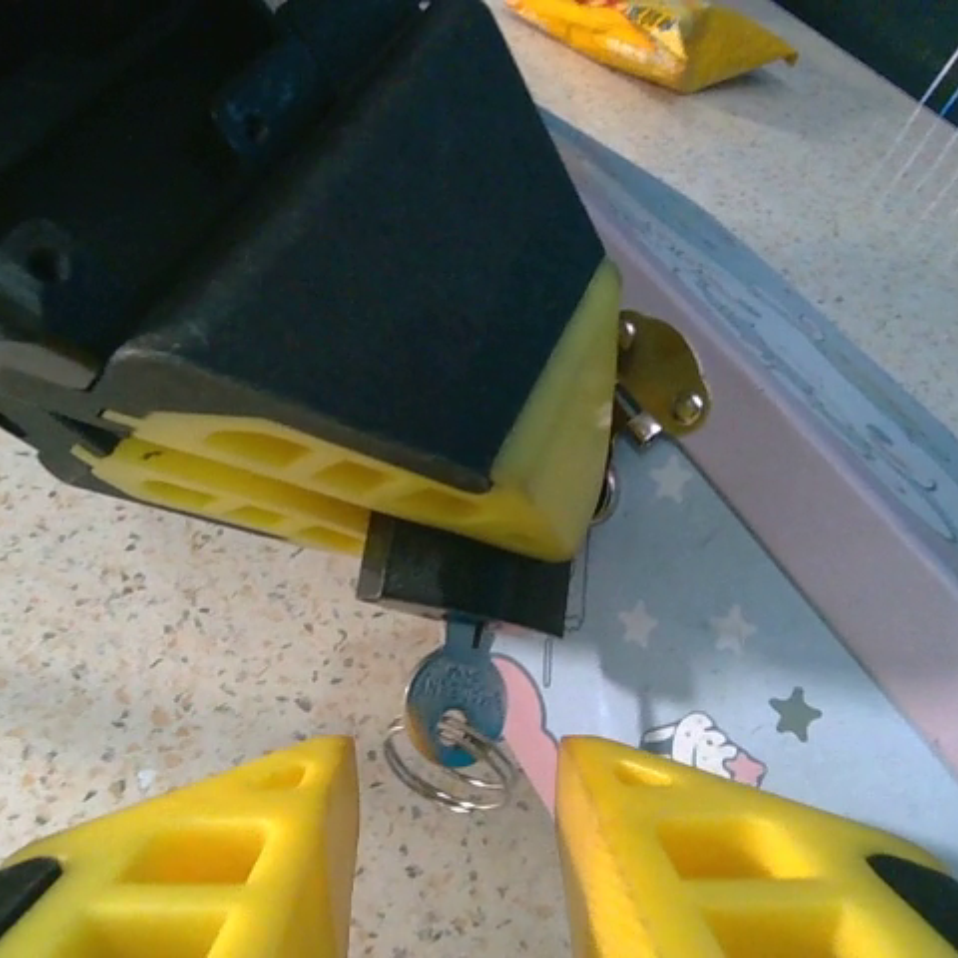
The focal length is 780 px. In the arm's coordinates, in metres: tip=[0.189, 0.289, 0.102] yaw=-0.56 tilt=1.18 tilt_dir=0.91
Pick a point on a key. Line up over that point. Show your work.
Key: pixel (454, 679)
Where the gripper would land: (355, 933)
Gap right in the picture: about 0.001 m
Gap up in the picture: about 0.016 m
Picture right, in the arm's axes = (cos(yaw), sin(yaw)) = (cos(-0.56), sin(-0.56)) = (0.847, -0.531)
Picture up, in the arm's axes = (-sin(yaw), cos(yaw)) = (0.531, 0.847)
Move = gap right * picture right + gap up * picture up = 0.001 * (0.847, -0.531) + 0.016 * (0.531, 0.847) = (0.009, 0.013) m
Goal = tip + move = (0.189, 0.289) + (0.009, 0.013) = (0.198, 0.302) m
Distance to move = sqrt(0.009^2 + 0.013^2) = 0.016 m
Already lined up (within 0.02 m)? 0.016 < 0.02, so yes
